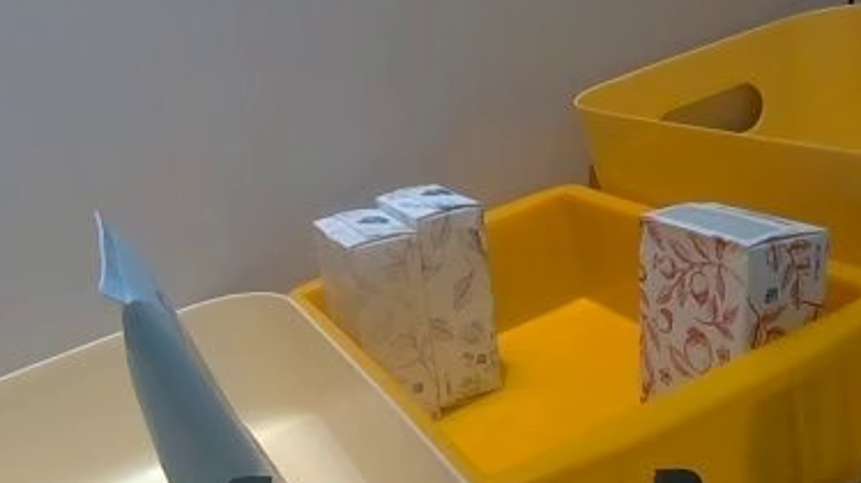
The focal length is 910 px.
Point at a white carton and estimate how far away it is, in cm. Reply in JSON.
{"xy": [735, 279], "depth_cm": 30.6}
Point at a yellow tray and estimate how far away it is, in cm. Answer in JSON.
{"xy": [560, 447], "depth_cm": 28.0}
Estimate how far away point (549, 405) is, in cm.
44.3
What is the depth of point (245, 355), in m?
0.471
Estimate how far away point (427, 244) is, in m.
0.421
